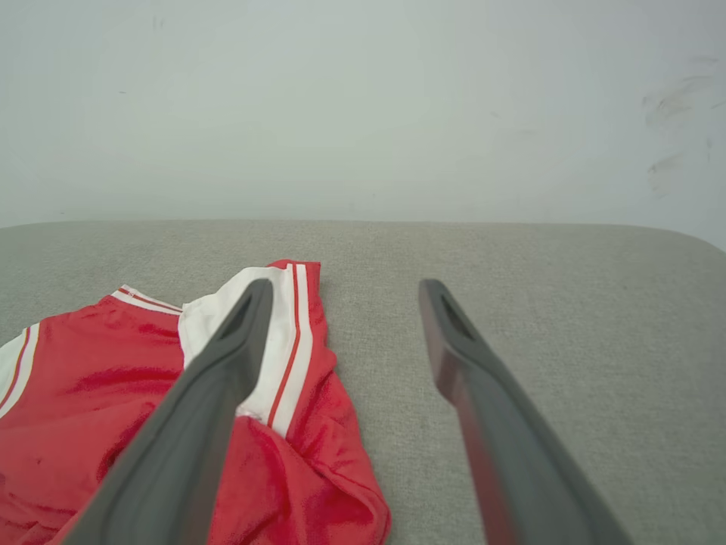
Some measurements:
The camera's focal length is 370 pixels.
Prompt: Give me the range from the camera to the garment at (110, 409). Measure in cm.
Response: 20.3 cm.

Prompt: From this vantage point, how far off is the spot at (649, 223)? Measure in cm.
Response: 61.0 cm.

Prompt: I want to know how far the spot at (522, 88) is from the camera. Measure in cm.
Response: 52.1 cm.

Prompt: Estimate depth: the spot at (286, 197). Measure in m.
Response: 0.657 m.

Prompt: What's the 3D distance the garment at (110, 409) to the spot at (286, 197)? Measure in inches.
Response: 19.8 in.

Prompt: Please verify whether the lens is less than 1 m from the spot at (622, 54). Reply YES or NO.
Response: YES.

